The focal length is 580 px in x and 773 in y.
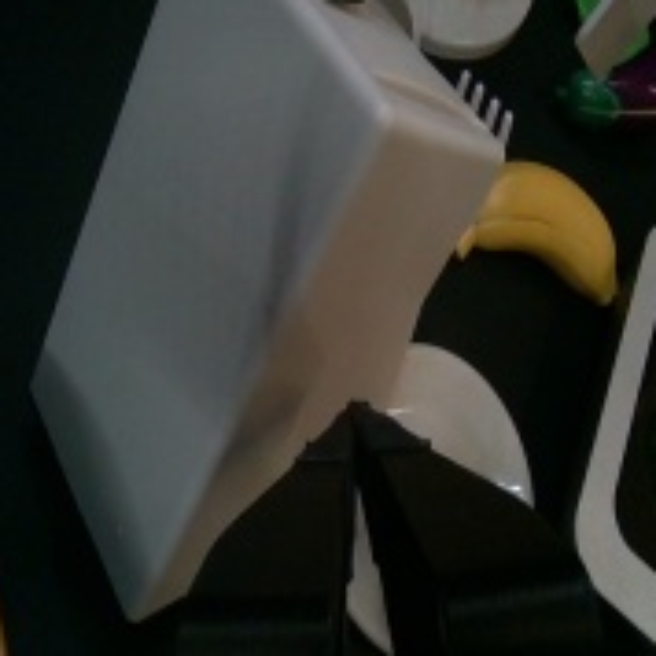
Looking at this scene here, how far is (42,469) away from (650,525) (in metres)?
0.24

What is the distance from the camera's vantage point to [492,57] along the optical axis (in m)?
0.31

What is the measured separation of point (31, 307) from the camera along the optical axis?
0.714 feet

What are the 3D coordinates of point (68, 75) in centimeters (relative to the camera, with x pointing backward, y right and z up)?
(-24.4, -10.8, 7.9)

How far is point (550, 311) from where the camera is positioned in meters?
0.28

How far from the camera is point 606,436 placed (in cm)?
24.2

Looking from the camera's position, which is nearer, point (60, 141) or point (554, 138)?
point (60, 141)

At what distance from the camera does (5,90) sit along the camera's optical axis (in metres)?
0.23

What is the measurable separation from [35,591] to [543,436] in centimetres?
21.1

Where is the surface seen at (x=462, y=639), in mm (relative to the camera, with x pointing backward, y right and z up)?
(-70, 17, -29)

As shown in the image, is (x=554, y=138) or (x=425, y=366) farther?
(x=554, y=138)

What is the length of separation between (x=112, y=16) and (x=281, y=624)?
0.796 feet

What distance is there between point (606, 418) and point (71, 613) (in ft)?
0.71

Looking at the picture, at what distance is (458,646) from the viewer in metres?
0.07

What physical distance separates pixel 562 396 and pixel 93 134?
0.23 m

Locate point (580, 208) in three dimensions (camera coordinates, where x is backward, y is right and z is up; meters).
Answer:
(-0.272, 0.120, 0.043)

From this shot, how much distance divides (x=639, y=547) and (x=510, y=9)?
8.30 inches

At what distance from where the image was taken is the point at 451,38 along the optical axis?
28.8cm

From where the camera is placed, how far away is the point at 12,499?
201 mm

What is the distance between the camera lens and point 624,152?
1.054 feet
